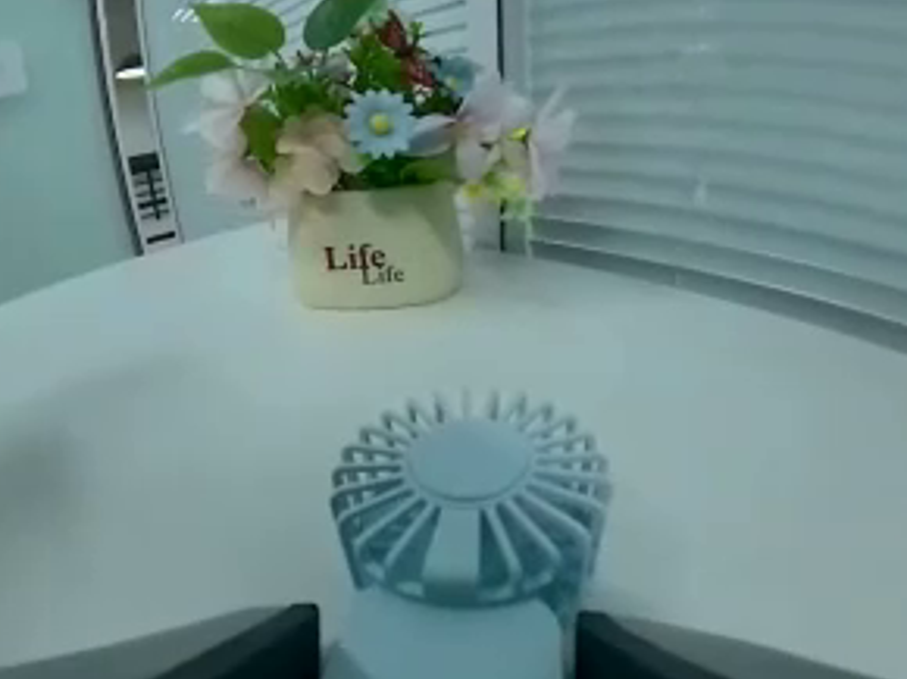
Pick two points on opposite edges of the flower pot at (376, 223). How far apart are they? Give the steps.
Actual span ≈ 11.2 cm
Edges: (292, 257), (460, 241)
Apparent span = √((460 − 292)² + (257 − 241)²) = 169 px
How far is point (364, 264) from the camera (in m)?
0.290
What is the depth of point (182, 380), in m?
0.242
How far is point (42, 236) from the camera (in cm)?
143.8
